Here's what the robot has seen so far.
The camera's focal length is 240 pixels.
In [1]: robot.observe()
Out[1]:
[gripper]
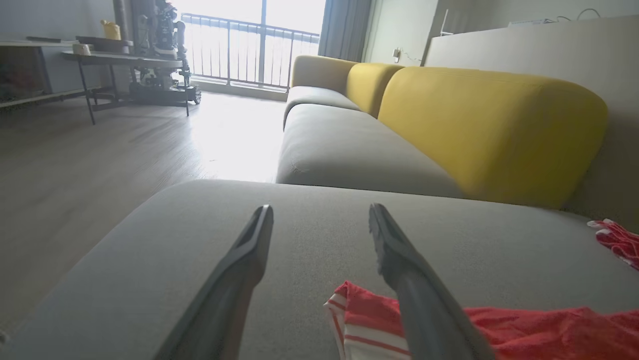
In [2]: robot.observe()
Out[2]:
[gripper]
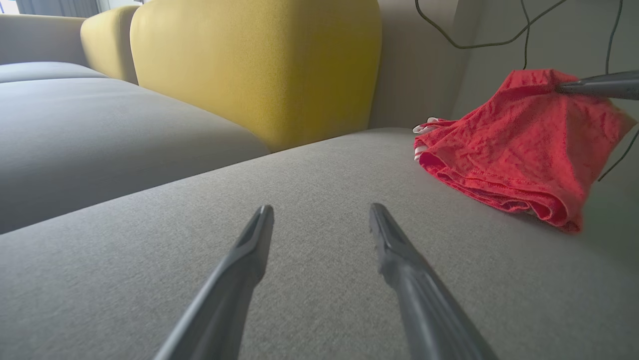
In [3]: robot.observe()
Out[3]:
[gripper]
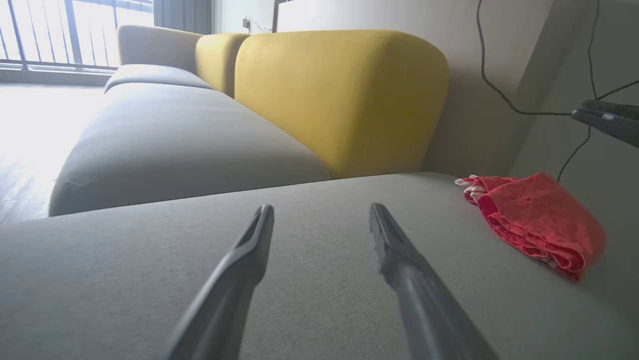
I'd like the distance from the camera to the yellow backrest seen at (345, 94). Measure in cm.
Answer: 64.4
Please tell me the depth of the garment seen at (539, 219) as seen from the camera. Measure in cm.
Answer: 34.5
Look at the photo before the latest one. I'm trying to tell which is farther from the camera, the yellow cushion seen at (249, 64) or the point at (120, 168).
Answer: yellow cushion seen at (249, 64)
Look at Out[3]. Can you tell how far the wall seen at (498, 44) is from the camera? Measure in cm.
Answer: 59.8
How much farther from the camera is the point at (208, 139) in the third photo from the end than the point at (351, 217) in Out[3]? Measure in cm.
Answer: 145.9
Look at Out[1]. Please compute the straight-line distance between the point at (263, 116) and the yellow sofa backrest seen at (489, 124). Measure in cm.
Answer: 230.3
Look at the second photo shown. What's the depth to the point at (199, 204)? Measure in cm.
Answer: 20.8
